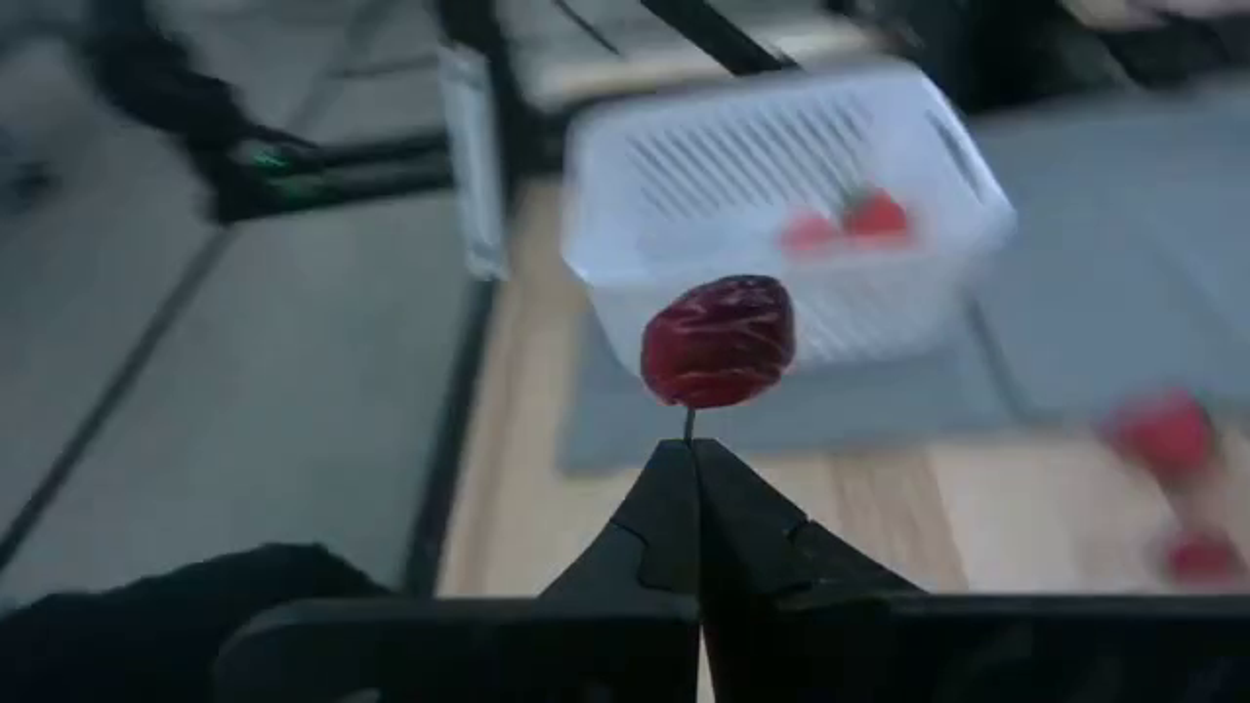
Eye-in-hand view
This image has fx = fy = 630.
### where is the tupperware relative to the camera? answer as x, y, z in mm, using x forward, y left, z up.
(405, -100, 96)

